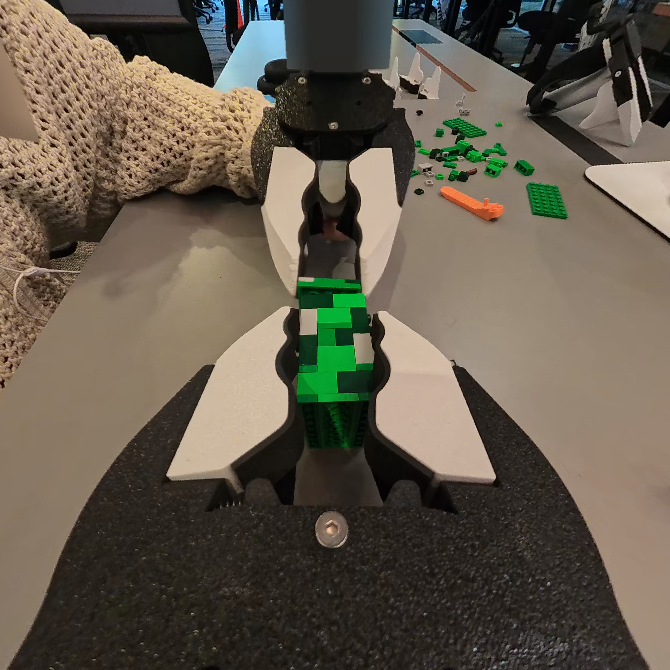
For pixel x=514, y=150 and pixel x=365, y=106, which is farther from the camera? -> That's pixel x=514, y=150.
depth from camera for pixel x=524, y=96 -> Close to 52.8 cm.
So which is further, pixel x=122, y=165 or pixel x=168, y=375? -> Pixel x=122, y=165 is further away.
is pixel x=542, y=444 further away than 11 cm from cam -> Yes.
